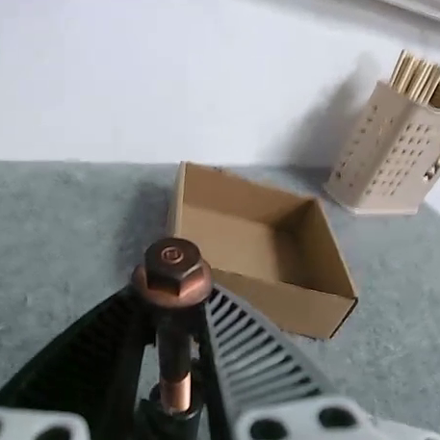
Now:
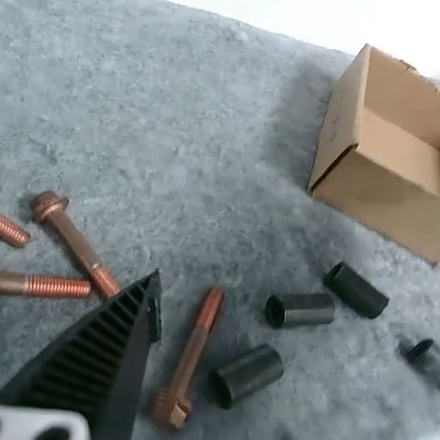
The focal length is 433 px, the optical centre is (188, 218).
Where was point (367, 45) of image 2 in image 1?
[182, 163]
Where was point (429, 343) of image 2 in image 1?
hidden
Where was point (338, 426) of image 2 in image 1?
out of view
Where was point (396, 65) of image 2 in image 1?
[210, 172]
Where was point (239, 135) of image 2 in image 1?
[86, 266]
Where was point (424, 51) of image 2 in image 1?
[240, 148]
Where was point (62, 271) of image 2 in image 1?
out of view
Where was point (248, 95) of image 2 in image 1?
[92, 226]
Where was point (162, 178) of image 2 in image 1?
[12, 331]
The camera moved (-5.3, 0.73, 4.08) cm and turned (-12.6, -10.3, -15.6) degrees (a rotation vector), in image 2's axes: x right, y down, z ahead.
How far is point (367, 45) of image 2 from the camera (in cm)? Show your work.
Match in image 1: (182, 163)
Lens distortion: small
Corrected for the turn = (182, 163) rotated by (12.6, 10.3, 15.6) degrees = (292, 72)
Shift in x = 292 - 367 = -75 px
Pixels from centre = 292 - 188 = 104 px
Depth = (focal length × move right - pixels from centre × move ahead) / shift = (433 × (-5.3) - 104 × 4.08) / (-75) = (-2294.9 - 424.32) / (-75) = -2719.22 / (-75) = 36.3 cm
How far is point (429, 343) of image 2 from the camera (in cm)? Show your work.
Match in image 1: hidden, so can't triangulate
Depth ≈ 25.1 cm
